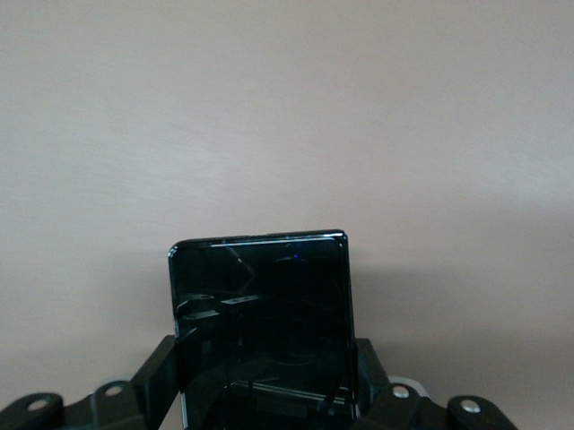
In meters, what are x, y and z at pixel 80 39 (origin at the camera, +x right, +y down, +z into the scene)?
(-0.117, -0.100, 0.192)

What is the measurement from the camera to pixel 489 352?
215 millimetres

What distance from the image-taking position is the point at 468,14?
21.6 centimetres

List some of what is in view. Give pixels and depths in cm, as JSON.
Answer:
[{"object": "black slab phone", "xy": [261, 313], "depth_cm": 13.3}]

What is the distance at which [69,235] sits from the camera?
18.9cm

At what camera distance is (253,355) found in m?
0.13

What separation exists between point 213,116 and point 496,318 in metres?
0.21

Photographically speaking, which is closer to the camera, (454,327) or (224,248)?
(224,248)

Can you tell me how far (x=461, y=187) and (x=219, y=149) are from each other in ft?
0.49

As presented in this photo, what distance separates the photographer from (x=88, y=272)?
190mm

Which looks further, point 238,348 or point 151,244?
point 151,244

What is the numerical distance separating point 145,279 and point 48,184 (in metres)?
0.07

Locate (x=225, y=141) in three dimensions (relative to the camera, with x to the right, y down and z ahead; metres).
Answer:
(-0.037, -0.045, 0.199)

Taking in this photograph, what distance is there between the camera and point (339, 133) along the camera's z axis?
20.6 centimetres

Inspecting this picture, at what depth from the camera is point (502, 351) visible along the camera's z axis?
8.50 inches

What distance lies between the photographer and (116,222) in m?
0.19

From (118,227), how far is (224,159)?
0.230 ft
